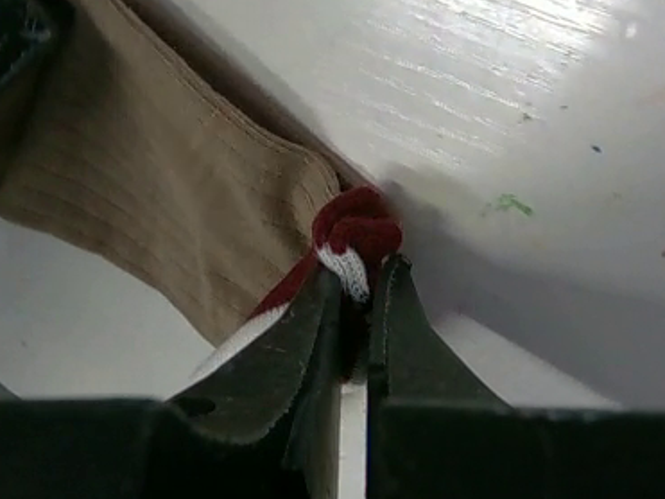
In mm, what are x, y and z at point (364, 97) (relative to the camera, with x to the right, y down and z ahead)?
(6, -30, 137)

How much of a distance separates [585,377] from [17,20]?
136mm

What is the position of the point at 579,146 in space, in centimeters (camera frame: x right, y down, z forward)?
(4.2, -1.7, 11.6)

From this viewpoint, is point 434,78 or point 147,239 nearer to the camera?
point 434,78

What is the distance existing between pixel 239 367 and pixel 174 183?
98mm

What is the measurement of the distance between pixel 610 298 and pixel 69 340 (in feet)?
0.692

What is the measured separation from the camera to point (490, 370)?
15.4cm

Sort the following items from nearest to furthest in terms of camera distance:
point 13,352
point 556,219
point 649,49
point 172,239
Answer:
point 649,49
point 556,219
point 172,239
point 13,352

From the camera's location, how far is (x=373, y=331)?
0.105 meters

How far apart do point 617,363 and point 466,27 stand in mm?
70

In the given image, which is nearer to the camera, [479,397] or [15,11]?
[479,397]

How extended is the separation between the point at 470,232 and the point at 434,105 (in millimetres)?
27

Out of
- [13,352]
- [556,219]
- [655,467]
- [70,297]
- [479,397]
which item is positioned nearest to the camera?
[655,467]

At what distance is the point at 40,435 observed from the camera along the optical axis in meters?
0.035

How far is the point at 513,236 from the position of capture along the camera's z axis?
0.133 metres

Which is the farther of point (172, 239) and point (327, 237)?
point (172, 239)

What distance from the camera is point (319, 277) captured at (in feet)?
0.430

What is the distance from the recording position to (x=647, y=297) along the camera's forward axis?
12.2 centimetres

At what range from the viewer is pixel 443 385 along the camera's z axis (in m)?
0.083

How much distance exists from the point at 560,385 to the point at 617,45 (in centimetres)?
7.2

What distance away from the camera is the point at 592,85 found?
109 mm

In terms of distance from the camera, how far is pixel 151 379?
0.821ft

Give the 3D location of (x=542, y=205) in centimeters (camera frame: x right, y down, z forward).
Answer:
(3.8, -0.8, 12.6)
